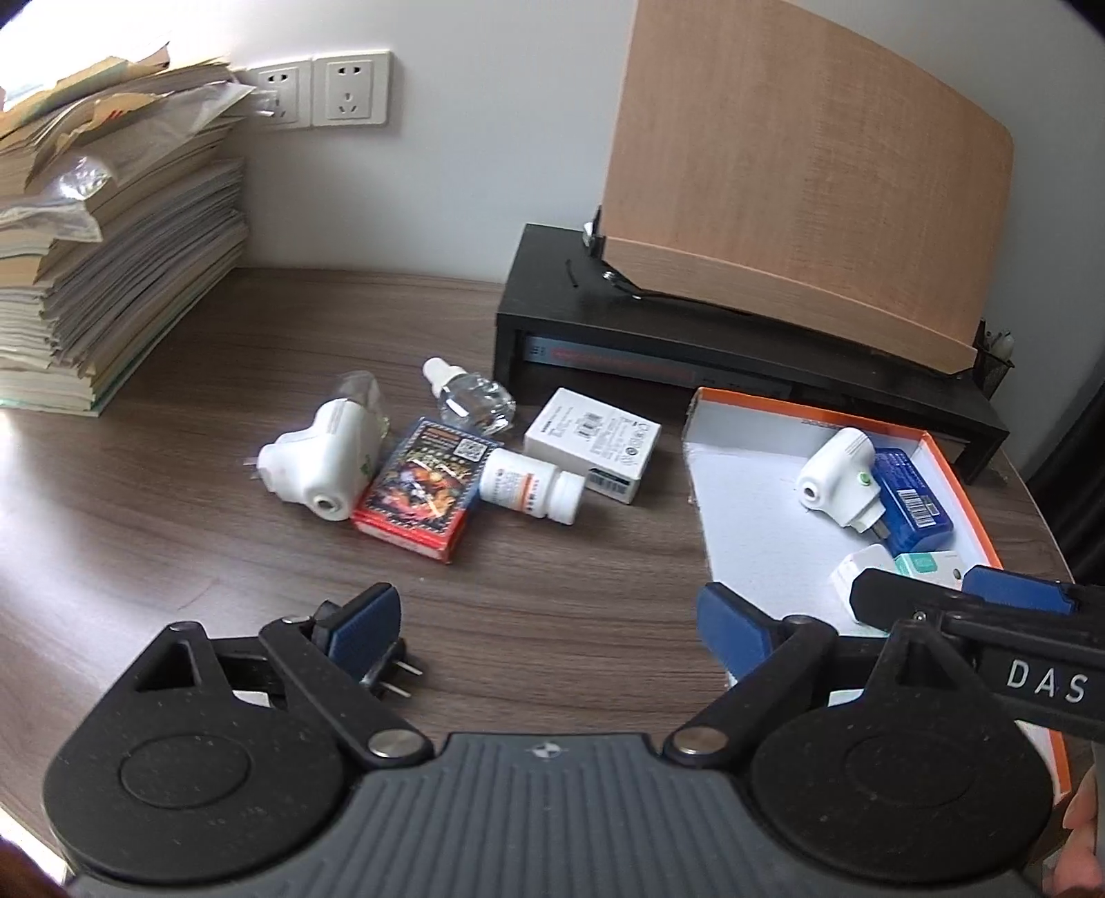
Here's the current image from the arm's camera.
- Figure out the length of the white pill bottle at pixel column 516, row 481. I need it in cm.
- 5.7 cm, roughly.
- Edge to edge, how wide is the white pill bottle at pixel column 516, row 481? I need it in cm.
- Looks like 3.1 cm.
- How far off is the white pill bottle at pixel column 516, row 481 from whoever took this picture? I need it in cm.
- Maybe 29.0 cm.
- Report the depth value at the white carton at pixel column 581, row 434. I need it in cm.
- Around 32.9 cm.
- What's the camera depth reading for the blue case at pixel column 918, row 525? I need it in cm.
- Its depth is about 29.9 cm.
